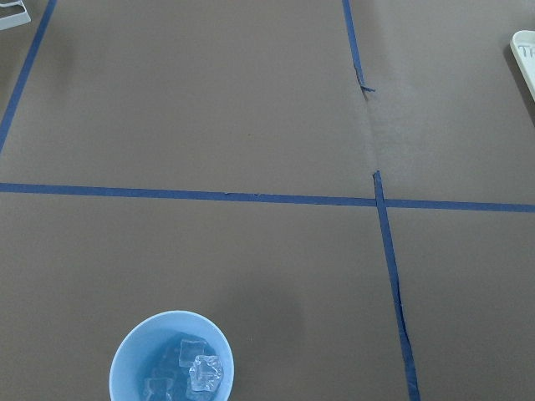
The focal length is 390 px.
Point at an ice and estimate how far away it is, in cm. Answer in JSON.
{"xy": [192, 348], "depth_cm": 29.9}
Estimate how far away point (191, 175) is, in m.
0.41
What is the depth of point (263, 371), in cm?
33.0
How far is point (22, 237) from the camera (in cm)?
35.8
